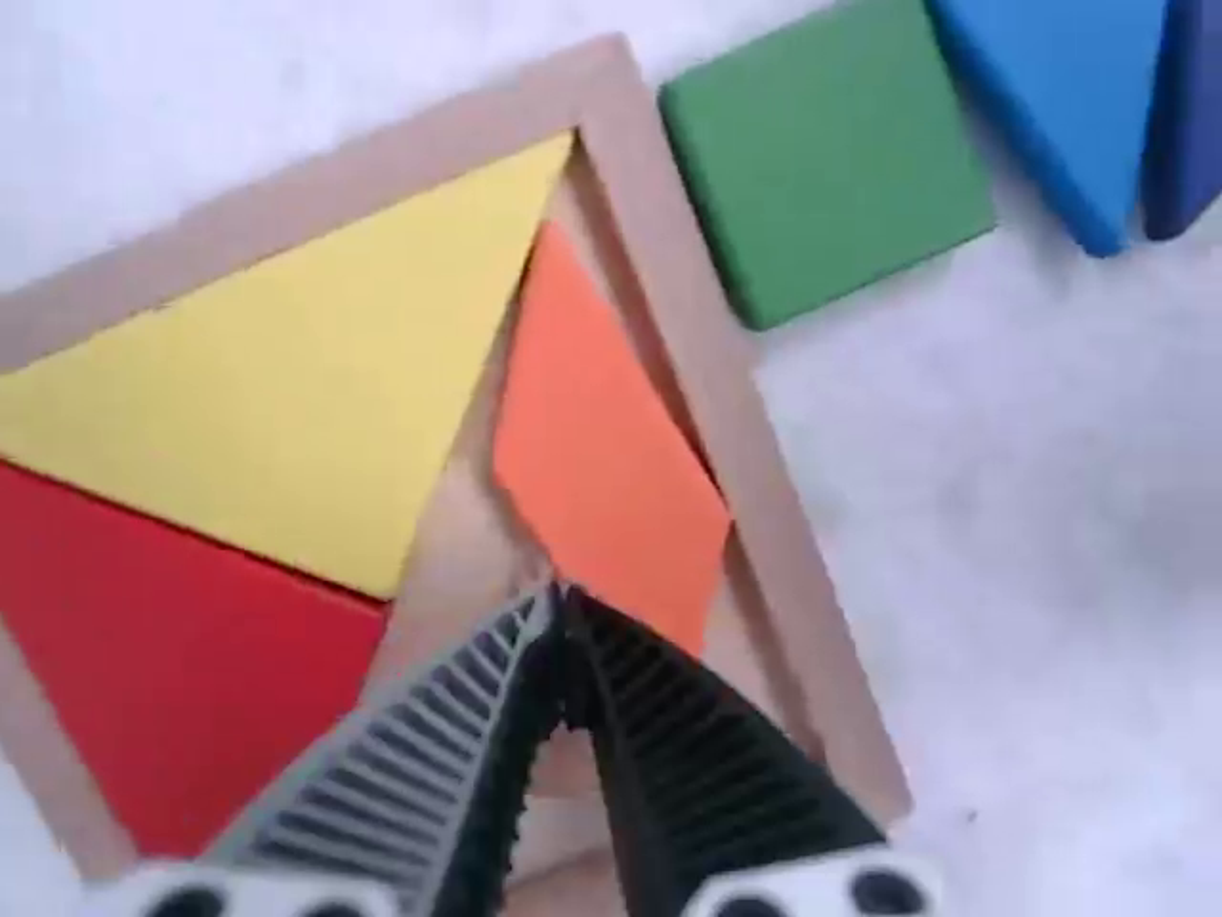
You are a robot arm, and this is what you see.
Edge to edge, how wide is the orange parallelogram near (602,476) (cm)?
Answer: That'd be about 2.5 cm.
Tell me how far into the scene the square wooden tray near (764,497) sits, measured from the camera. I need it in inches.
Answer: That's 4.7 in.
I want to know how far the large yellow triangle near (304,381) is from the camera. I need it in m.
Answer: Close to 0.113 m.
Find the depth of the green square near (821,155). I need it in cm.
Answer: It's about 10.9 cm away.
